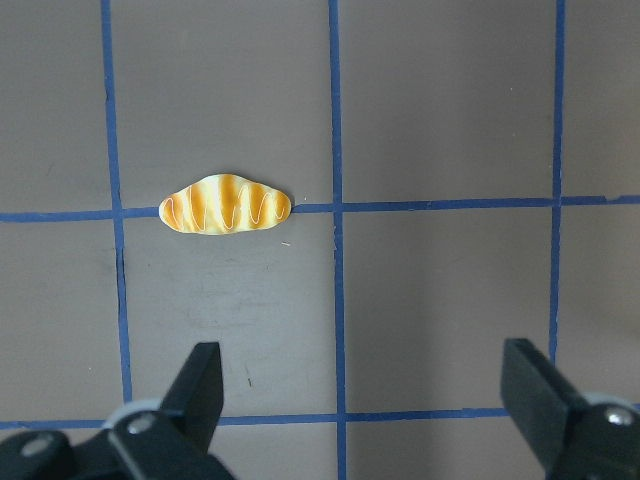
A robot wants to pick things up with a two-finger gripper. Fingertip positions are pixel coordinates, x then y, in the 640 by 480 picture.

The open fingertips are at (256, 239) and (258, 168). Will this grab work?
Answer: Yes

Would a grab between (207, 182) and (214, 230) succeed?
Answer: No

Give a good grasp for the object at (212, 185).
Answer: [[223, 164], [229, 242]]

